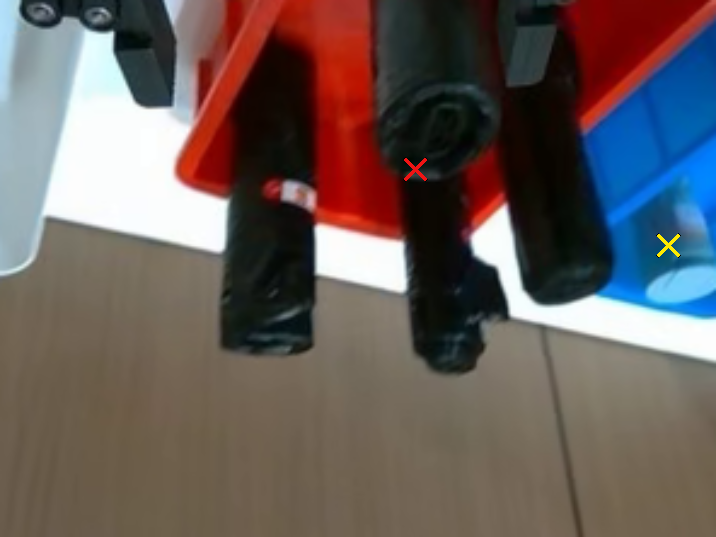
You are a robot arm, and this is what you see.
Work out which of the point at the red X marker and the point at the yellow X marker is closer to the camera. the point at the red X marker
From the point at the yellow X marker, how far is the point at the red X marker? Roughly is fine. 30 centimeters
